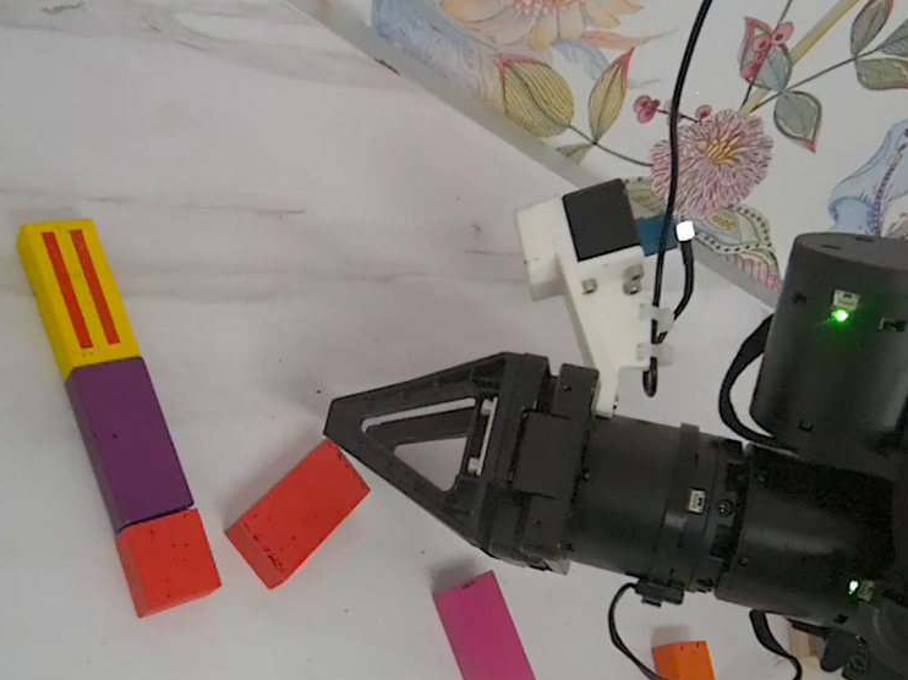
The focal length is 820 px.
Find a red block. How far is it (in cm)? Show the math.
Pixel: (160, 548)
Edges: (125, 575), (210, 549)
Size in pixels = √((210 − 125)² + (575 − 549)²) = 89 px
True size ≈ 3.1 cm
Distance = focal length × true size / size in pixels = 820 × 3.1 / 89 = 28.6 cm
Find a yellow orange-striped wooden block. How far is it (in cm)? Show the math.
Pixel: (71, 278)
Edges: (53, 223), (100, 362)
Size in pixels = √((100 − 53)² + (362 − 223)²) = 147 px
True size ≈ 5.6 cm
Distance = focal length × true size / size in pixels = 820 × 5.6 / 147 = 31.2 cm
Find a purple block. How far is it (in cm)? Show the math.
Pixel: (136, 466)
Edges: (101, 363), (154, 517)
Size in pixels = √((154 − 101)² + (517 − 363)²) = 163 px
True size ≈ 5.9 cm
Distance = focal length × true size / size in pixels = 820 × 5.9 / 163 = 29.7 cm
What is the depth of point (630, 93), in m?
0.549
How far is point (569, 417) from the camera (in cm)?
28.5
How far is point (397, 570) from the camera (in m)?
0.373
